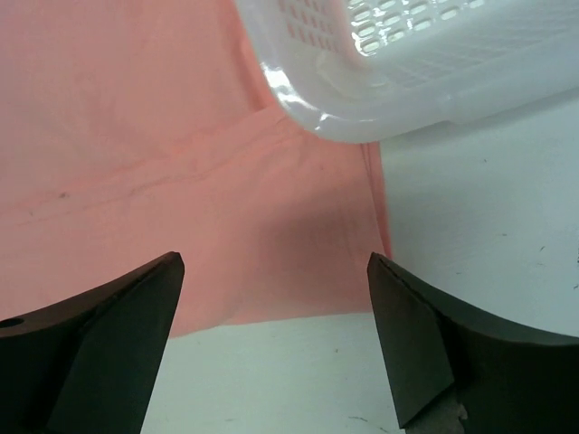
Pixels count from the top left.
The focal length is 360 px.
[request] Does the point at <212, 59> or the point at <40, 327> sit farther from the camera?
[reply] the point at <212, 59>
[request] Based on this photo, what's the distance between the point at <40, 327> and the point at <212, 59>?
[reply] about 212 mm
[request] depth of the point at <249, 384>
[reply] about 303 mm
[request] Depth of the point at <169, 178> from the viewer?
[reply] about 264 mm
